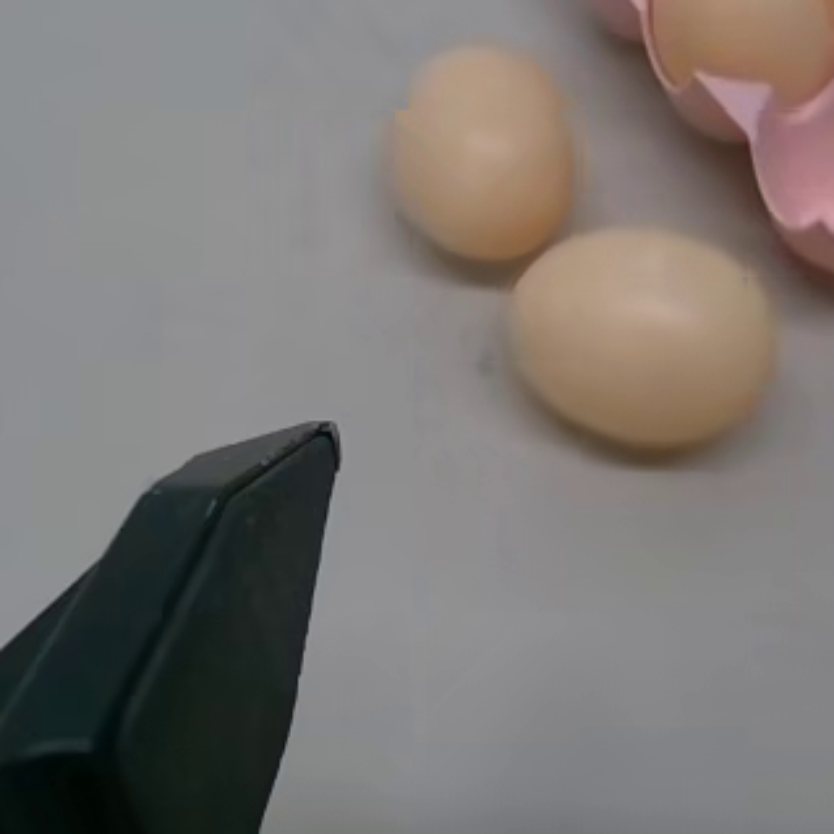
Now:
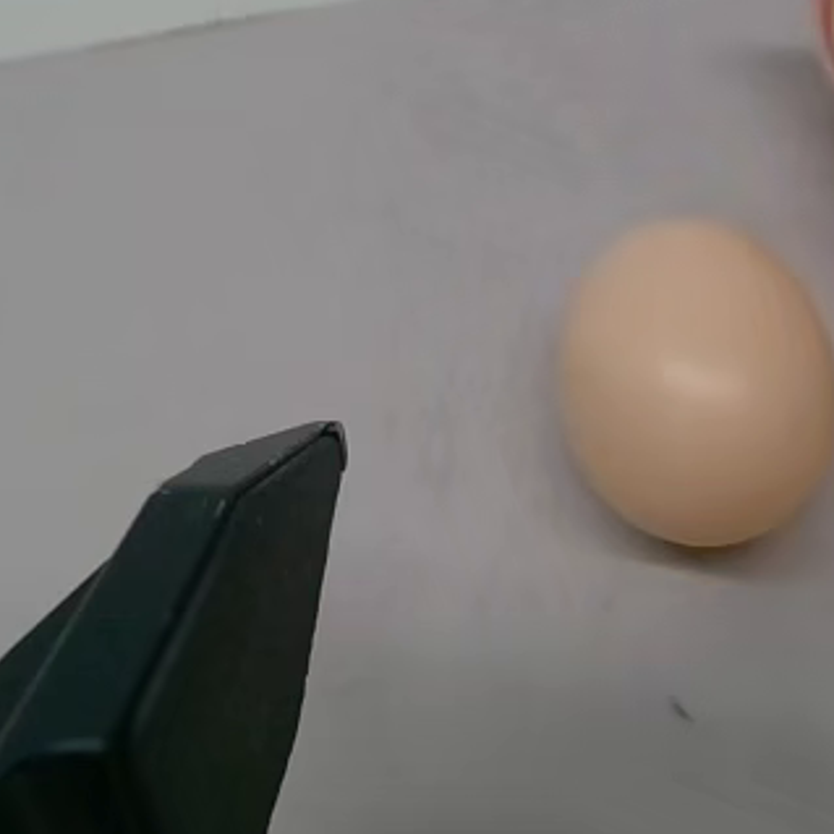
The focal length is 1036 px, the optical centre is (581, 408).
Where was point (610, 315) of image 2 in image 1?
[423, 103]
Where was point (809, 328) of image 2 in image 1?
[555, 111]
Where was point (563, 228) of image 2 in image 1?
[384, 89]
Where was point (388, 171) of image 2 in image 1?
[245, 53]
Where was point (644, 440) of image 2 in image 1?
[450, 178]
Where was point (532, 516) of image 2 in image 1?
[376, 263]
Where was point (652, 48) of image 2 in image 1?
out of view
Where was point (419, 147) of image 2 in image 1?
[268, 38]
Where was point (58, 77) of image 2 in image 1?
out of view
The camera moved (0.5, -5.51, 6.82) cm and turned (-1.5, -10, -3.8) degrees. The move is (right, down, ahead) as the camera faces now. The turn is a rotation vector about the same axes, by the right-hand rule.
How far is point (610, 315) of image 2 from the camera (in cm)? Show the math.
Same point in image 1: (423, 103)
Lens distortion: small
With the camera's turn undone = (423, 103) rotated by (1.5, 10, 3.8) degrees = (626, 72)
Shift in y = 72 - 315 = -243 px
Pixels from centre = 72 - 408 = -336 px
Depth = (focal length * move down - pixels from centre * move ahead) / shift = (1036 * (-5.51) - (-336) * 6.82) / (-243) = (-5708.36 - (-2291.52)) / (-243) = -3416.84 / (-243) = 14.1 cm
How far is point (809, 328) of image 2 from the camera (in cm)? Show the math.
Same point in image 1: (555, 111)
Lens distortion: small
With the camera's turn undone = (555, 111) rotated by (1.5, 10, 3.8) degrees = (759, 82)
Shift in y = 82 - 328 = -246 px
Pixels from centre = 82 - 408 = -326 px
Depth = (focal length * move down - pixels from centre * move ahead) / shift = (1036 * (-5.51) - (-326) * 6.82) / (-246) = (-5708.36 - (-2223.32)) / (-246) = -3485.04 / (-246) = 14.2 cm
